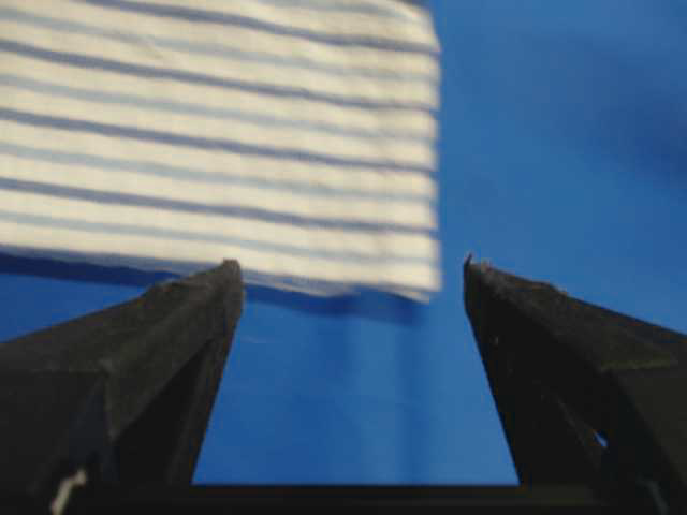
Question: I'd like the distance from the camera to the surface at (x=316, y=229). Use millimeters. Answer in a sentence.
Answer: Relative to the camera, the surface at (x=316, y=229) sits at a depth of 274 mm.

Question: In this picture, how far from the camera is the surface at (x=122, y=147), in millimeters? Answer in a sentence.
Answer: The surface at (x=122, y=147) lies at roughly 269 mm from the camera.

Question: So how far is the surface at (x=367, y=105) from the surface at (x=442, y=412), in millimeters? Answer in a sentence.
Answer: As the crow flies, the surface at (x=367, y=105) to the surface at (x=442, y=412) is 132 mm.

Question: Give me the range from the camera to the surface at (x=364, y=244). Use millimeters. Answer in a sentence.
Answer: From the viewpoint of this photo, the surface at (x=364, y=244) is 272 mm away.

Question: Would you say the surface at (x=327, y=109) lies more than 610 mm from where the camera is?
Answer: no

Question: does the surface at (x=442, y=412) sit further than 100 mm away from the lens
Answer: yes

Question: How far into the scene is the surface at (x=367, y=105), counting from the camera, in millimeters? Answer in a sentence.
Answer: From where the picture was taken, the surface at (x=367, y=105) is about 290 mm away.

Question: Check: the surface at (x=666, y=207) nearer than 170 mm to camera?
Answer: no

